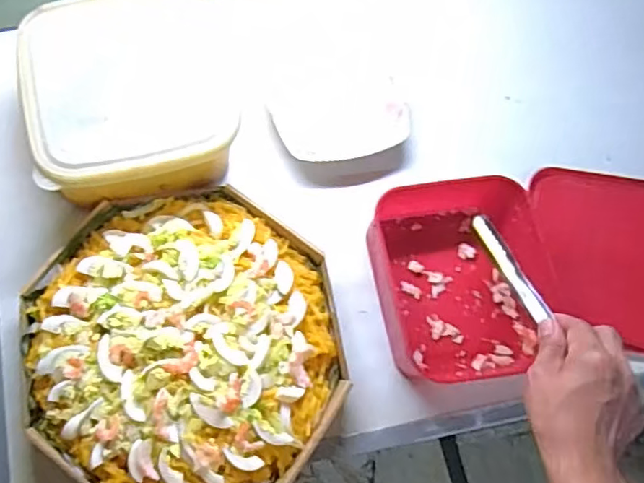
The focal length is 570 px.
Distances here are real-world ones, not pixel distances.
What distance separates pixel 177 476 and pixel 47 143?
0.33 m

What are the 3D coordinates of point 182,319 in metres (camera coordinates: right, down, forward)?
(-0.134, 0.075, 0.525)

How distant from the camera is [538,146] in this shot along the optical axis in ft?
2.36

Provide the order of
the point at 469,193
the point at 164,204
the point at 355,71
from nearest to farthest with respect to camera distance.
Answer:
the point at 164,204, the point at 469,193, the point at 355,71

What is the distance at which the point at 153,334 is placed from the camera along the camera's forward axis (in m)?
0.51

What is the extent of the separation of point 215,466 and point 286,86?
1.378 ft

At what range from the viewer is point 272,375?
0.53 meters

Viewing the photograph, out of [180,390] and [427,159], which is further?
[427,159]

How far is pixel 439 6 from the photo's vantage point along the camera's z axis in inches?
30.81

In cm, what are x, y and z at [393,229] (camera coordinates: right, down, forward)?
(7.3, -1.4, 64.9)

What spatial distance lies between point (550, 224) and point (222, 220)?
36.3 centimetres

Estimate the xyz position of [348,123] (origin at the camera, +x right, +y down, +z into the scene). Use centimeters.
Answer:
(2.6, -13.6, 66.7)

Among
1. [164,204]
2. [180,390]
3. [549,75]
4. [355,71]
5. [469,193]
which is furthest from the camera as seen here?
[549,75]

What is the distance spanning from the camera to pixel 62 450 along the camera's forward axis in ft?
1.61

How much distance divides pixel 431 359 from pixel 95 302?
0.34m

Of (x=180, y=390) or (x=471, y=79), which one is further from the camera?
(x=471, y=79)

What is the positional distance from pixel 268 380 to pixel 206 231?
160 mm

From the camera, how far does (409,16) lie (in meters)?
0.75

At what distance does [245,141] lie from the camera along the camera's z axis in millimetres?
641

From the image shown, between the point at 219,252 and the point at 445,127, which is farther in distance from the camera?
the point at 445,127

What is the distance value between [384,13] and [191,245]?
398 millimetres

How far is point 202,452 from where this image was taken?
0.50 meters

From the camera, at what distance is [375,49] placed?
0.72m
